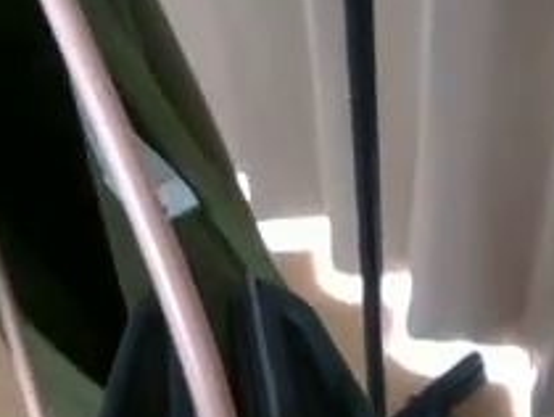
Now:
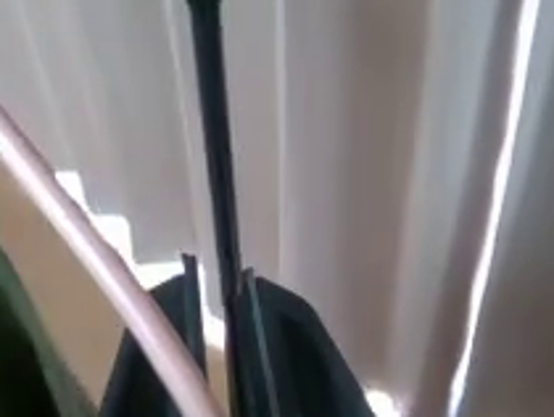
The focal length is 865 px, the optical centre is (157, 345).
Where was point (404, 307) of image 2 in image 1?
[550, 254]
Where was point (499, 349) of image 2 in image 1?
out of view
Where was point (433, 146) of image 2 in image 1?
out of view
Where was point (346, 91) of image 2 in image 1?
[497, 24]
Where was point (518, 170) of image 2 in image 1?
out of view
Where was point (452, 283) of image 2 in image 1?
out of view
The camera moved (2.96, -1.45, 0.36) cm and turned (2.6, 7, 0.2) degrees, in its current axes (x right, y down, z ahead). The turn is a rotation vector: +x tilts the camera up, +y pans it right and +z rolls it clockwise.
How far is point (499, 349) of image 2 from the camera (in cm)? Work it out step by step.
Match in image 1: out of view, so can't triangulate
Depth by eye ≈ 88.5 cm
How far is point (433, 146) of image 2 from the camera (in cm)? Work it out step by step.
Match in image 1: out of view, so can't triangulate
Depth by eye ≈ 77.8 cm
